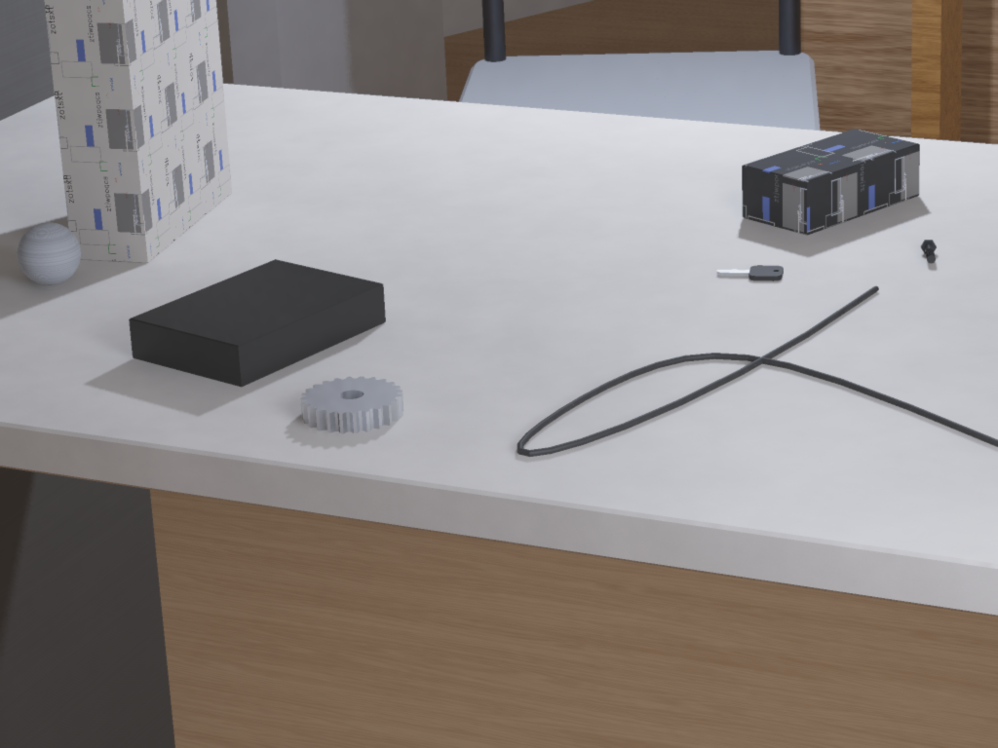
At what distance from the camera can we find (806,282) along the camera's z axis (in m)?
1.79

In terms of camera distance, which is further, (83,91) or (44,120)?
(44,120)

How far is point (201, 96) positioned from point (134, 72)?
0.406ft

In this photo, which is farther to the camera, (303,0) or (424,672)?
(303,0)

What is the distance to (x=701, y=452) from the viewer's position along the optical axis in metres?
1.53

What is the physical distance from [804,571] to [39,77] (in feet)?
3.60

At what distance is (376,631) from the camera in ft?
9.91

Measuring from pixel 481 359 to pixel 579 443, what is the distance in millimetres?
158

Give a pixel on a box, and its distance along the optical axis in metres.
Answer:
[830,181], 1.888 metres

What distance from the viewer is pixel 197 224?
197.3 cm

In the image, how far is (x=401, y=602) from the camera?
3.09 meters

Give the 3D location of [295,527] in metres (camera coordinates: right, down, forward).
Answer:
(-0.246, 0.186, 3.295)

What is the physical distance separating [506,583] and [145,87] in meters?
1.35

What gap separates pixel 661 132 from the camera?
2.14 metres

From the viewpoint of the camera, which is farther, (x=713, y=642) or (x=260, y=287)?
(x=713, y=642)

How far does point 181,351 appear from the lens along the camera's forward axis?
5.529ft

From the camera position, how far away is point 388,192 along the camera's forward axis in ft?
6.64

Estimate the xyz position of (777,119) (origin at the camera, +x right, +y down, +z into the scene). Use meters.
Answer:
(0.328, -0.301, 3.205)
